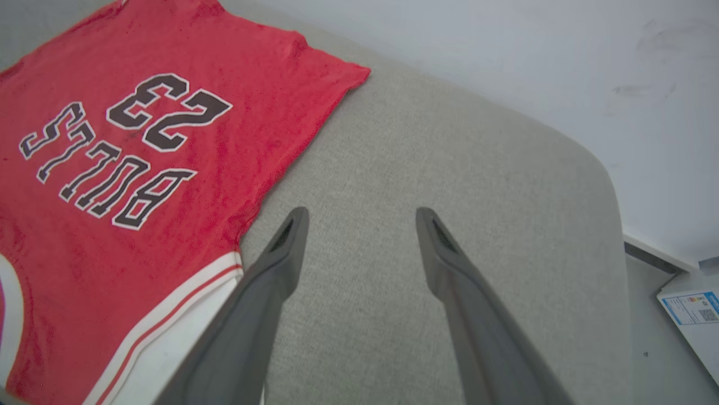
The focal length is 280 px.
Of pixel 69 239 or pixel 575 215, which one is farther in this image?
pixel 575 215

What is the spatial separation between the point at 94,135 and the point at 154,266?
0.501 feet

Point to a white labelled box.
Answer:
[694,315]

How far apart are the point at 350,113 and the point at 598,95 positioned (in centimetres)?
46.0

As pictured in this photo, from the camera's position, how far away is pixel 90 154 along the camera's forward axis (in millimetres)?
246

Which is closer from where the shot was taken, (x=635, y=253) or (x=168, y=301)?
(x=168, y=301)

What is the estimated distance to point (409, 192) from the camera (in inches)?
11.06

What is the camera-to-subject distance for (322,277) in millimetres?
229

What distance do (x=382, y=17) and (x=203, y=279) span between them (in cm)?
53.3

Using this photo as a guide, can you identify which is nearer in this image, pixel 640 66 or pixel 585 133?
pixel 640 66

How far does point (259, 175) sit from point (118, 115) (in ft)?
0.527

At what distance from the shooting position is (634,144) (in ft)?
1.634

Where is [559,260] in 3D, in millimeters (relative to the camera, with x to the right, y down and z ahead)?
(207, 64, 278)

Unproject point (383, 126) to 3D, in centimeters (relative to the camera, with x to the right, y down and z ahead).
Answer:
(3.0, -8.3, 31.8)

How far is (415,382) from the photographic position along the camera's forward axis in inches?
8.19

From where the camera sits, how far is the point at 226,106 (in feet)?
0.960

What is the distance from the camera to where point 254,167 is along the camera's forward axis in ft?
0.855

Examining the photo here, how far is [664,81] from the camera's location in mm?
408
